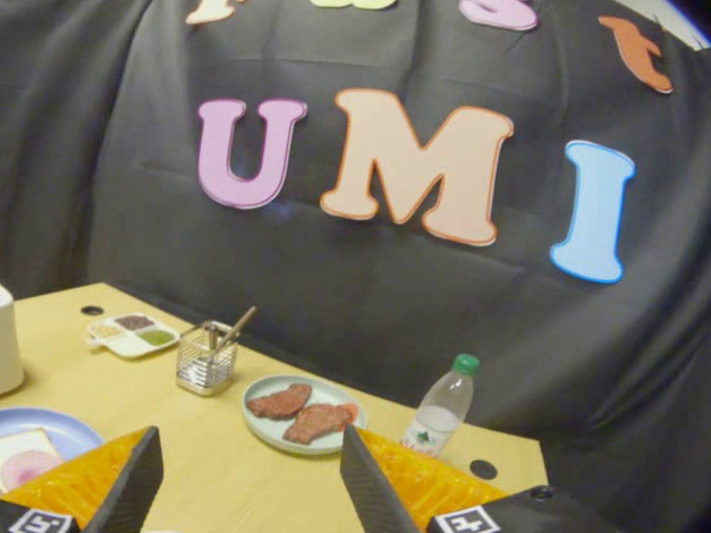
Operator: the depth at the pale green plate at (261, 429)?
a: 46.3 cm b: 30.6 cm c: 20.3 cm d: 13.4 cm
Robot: a: 46.3 cm
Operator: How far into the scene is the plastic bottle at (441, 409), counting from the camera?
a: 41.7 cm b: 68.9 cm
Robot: a: 41.7 cm
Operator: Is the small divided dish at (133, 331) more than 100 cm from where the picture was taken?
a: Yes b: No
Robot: b: No
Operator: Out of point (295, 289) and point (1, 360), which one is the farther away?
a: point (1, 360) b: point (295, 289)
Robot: b: point (295, 289)
